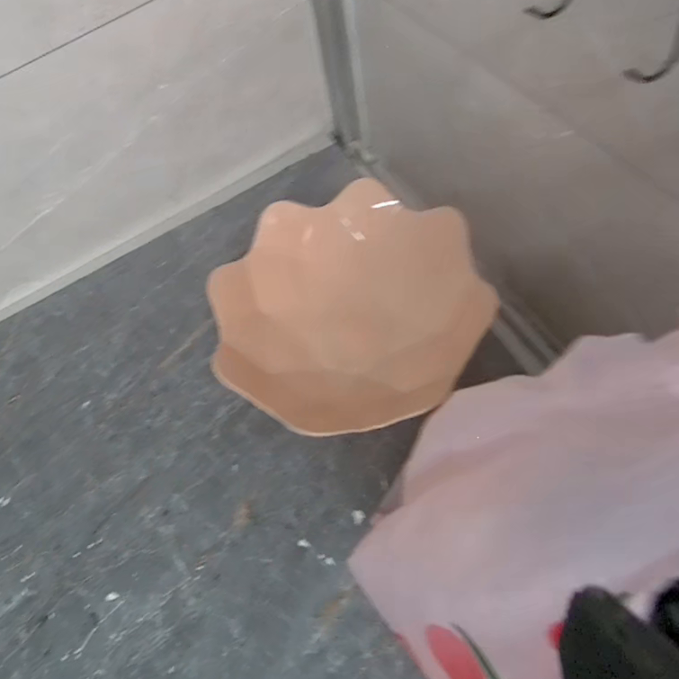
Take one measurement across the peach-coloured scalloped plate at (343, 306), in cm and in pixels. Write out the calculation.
Real size ~ 24.0 cm
Edge pixels: (216, 348), (478, 272)
Size in pixels = sqrt((478 - 216)**2 + (348 - 272)**2) = 273 px
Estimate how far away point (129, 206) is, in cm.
72.6
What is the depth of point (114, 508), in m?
0.54
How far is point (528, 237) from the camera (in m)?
0.54
